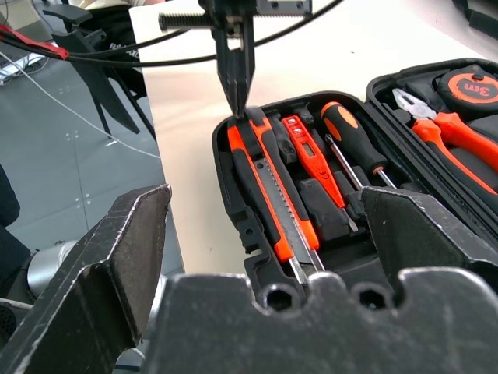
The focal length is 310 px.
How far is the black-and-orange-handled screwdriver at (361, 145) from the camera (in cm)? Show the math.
Real size ~ 1.9 cm
Edge pixels: (350, 155), (368, 139)
Size in pixels = sqrt((368 - 350)**2 + (155 - 139)**2) = 24 px
Distance = focal length * real size / size in pixels = 310 * 1.9 / 24 = 24.5 cm
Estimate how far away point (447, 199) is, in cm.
20.8
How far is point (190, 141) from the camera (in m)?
0.31
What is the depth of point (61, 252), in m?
0.38
